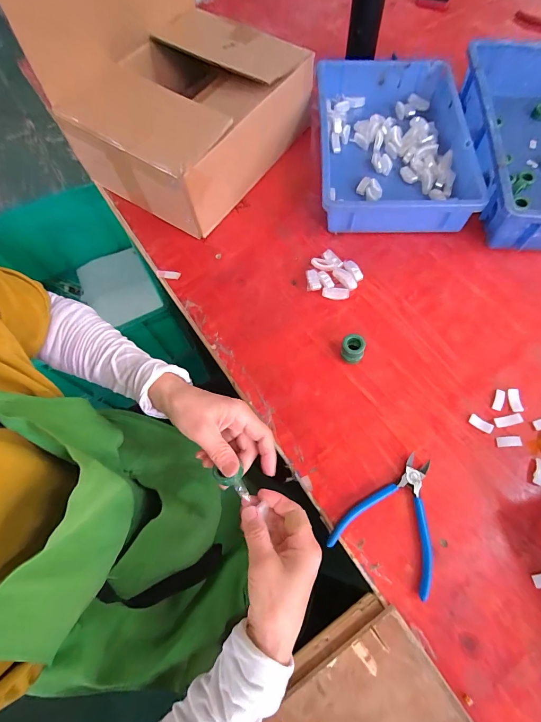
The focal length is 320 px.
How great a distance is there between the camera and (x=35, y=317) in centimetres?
37.4

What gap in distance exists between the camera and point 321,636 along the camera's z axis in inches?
12.34

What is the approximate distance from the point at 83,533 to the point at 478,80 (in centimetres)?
90.6

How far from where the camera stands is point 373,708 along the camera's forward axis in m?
0.266

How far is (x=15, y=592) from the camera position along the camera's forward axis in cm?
23.8

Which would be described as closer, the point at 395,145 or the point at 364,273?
the point at 364,273

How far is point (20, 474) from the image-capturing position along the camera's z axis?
271 mm

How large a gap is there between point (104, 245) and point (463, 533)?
4.110ft

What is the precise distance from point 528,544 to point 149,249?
0.666 metres

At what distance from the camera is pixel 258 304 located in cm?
49.1

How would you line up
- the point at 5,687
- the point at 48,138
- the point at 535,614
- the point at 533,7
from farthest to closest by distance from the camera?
the point at 48,138
the point at 533,7
the point at 535,614
the point at 5,687

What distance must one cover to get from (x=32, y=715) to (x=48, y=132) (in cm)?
228.5

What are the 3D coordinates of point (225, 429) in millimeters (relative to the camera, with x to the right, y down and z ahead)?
(-47, 77, 351)

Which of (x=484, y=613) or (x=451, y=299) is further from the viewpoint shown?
(x=451, y=299)

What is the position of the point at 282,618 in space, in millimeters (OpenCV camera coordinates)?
(11, 215, 245)

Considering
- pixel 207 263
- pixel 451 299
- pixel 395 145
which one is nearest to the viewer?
pixel 451 299

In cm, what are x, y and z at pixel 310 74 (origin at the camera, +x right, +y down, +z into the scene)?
(6.9, -45.3, 57.2)

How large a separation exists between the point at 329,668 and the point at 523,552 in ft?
0.811

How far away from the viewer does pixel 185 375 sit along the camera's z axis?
386 millimetres

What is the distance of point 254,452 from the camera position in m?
0.348

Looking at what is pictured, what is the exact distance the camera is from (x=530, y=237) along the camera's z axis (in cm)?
47.6

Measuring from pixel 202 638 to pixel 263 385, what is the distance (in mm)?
359
